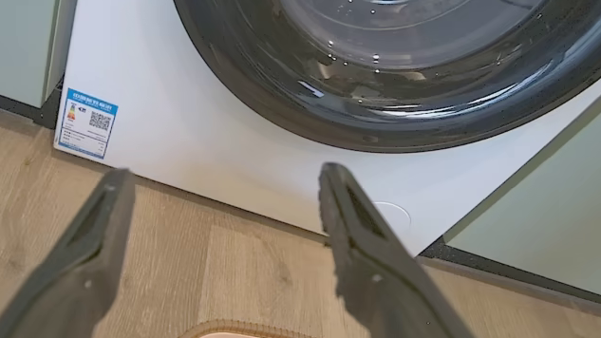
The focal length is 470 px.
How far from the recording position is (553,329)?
3.078ft

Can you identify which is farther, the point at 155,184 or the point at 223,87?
the point at 155,184

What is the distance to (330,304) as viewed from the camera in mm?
723

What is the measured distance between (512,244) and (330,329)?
0.340 meters

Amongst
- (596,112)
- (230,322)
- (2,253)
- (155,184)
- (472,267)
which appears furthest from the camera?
(472,267)

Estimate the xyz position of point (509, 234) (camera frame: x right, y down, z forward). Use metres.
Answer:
(0.328, 0.102, 0.797)

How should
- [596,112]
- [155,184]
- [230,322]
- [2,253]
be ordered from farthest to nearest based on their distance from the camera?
[155,184], [596,112], [2,253], [230,322]

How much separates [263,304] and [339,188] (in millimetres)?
606

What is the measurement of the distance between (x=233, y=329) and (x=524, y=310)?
0.681 metres

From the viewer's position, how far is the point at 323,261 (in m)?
0.768

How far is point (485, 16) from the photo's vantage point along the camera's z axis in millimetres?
510

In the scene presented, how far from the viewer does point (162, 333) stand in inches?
22.50

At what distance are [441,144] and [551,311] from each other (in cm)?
59.1

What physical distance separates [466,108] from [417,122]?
0.180 feet

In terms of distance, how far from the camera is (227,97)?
563 millimetres

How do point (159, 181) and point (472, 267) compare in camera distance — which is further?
point (472, 267)

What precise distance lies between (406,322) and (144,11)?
1.593 ft

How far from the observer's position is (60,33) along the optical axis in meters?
0.510

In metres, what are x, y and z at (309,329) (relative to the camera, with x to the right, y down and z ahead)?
(0.009, 0.222, 0.677)

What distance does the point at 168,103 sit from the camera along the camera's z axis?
22.46 inches

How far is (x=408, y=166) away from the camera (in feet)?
2.149

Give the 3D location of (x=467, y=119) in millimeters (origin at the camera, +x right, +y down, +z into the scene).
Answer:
(187, -58, 552)

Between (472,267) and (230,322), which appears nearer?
(230,322)
